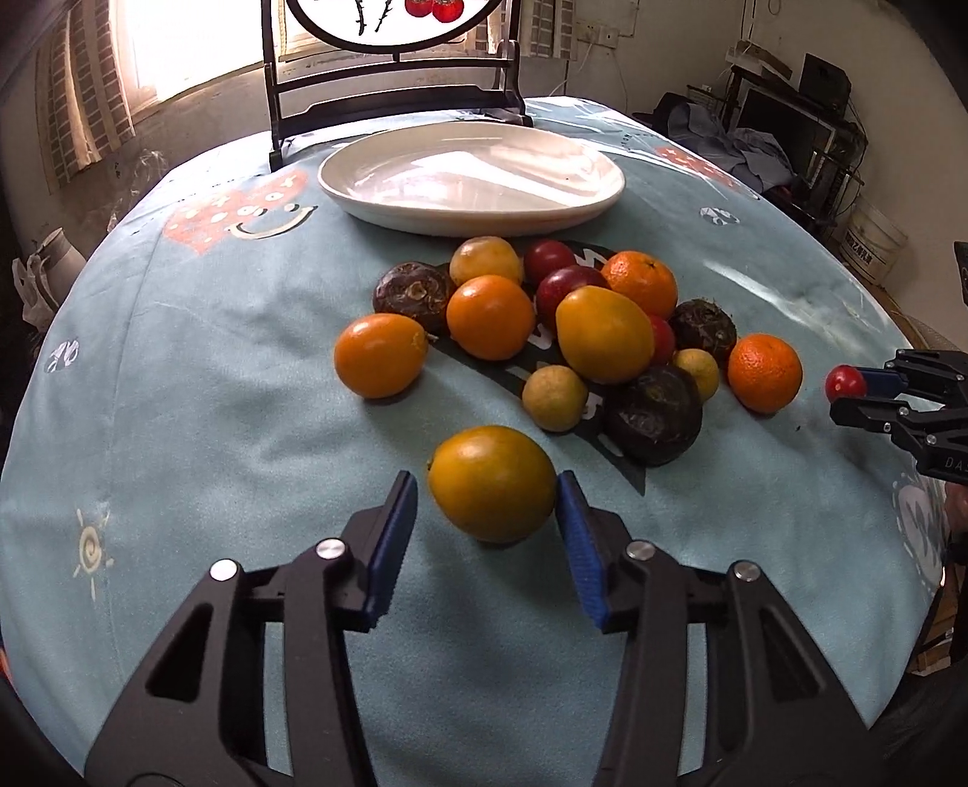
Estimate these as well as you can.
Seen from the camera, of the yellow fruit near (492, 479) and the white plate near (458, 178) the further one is the white plate.
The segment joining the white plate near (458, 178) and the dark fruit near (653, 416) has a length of 26.4 cm.
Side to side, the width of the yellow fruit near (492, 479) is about 3.6 cm.
